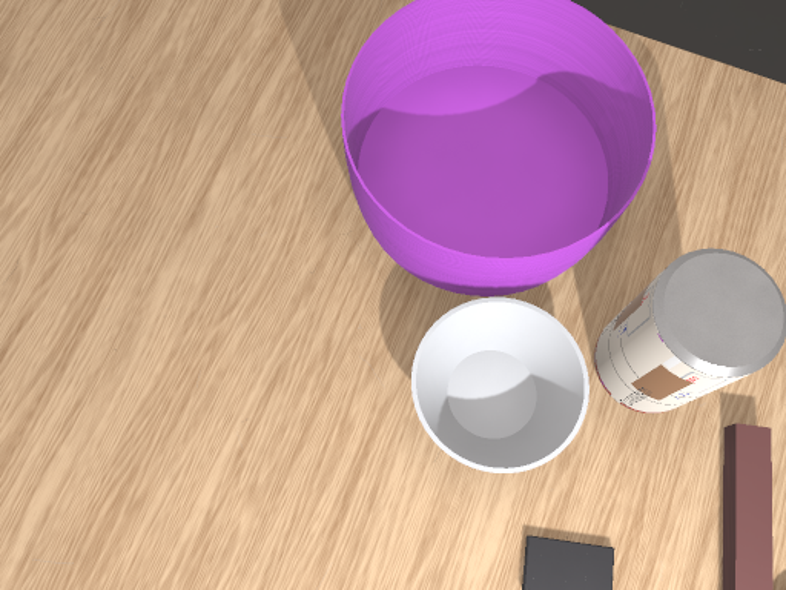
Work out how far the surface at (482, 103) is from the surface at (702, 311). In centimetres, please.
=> 23.6
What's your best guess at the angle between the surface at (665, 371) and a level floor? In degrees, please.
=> 90
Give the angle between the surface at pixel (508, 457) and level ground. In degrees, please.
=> 61
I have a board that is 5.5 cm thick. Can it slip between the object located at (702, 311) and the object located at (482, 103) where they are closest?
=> no
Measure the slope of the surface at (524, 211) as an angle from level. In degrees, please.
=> 0
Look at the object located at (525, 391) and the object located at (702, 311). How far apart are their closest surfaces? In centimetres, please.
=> 1.6
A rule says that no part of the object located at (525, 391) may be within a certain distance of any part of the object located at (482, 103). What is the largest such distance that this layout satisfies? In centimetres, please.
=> 0.8
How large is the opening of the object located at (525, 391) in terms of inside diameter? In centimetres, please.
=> 9.8
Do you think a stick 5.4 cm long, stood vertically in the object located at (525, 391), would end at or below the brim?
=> no
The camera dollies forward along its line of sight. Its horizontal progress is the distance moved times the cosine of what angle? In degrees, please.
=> 73
